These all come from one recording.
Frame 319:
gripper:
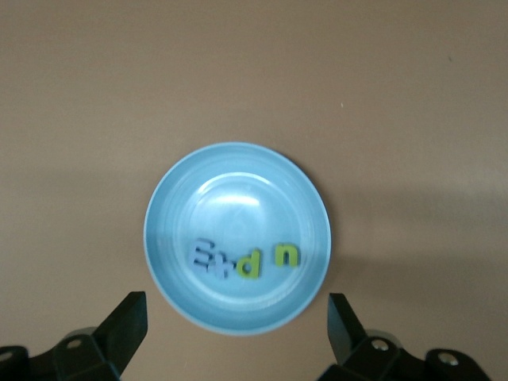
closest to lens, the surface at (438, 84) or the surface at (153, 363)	The surface at (438, 84).
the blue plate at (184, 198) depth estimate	34.4 centimeters.
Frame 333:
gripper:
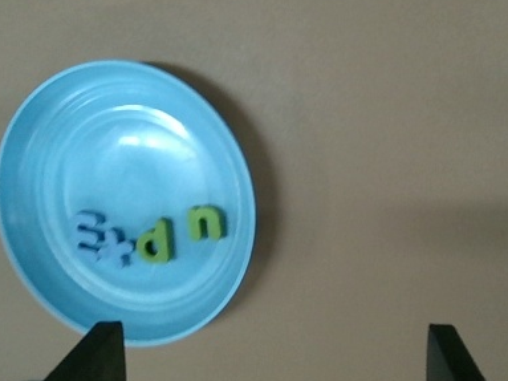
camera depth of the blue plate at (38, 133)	38.7 centimeters.
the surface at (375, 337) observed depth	35.0 centimeters.
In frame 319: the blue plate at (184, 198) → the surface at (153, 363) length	20.4 centimeters.
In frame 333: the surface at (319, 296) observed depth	35.8 centimeters.
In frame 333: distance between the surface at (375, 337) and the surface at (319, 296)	4.8 centimeters.
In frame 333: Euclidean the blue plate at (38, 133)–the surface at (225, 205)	14.7 centimeters.
